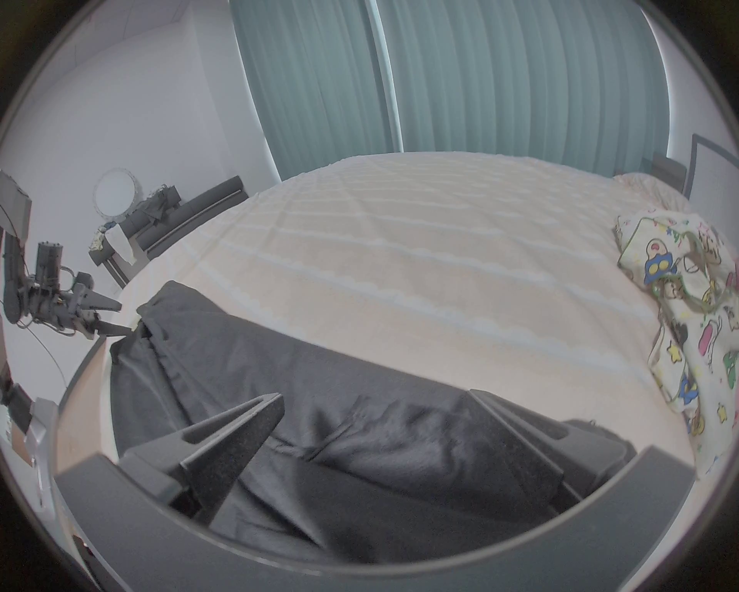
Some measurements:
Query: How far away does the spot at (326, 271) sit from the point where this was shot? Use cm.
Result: 23.4
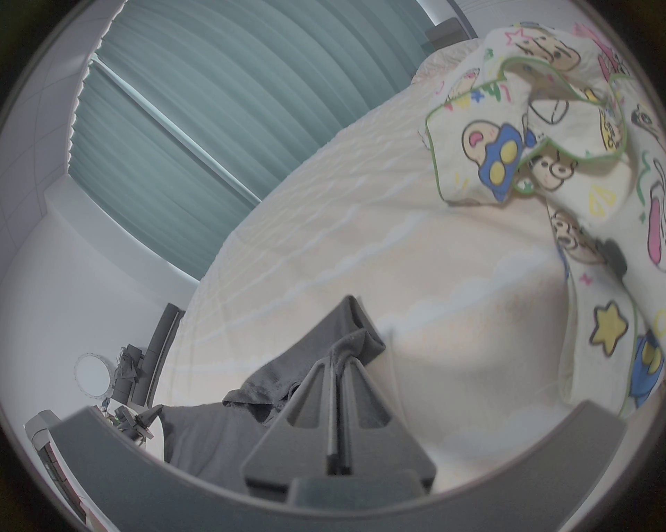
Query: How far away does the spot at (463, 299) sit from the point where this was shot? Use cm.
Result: 9.1
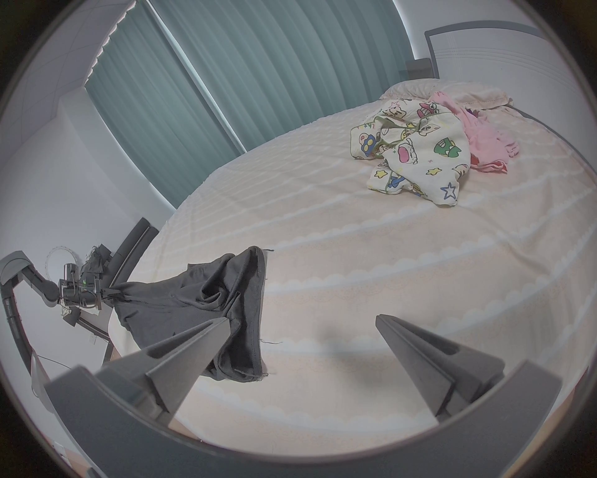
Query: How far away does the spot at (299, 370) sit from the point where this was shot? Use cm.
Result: 14.0
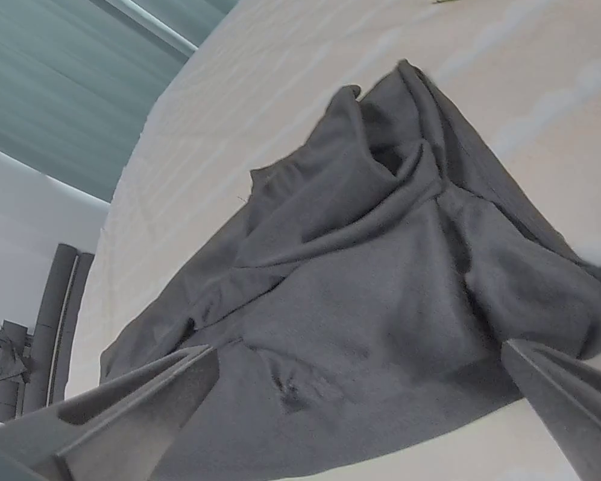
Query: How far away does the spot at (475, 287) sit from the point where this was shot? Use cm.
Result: 11.5
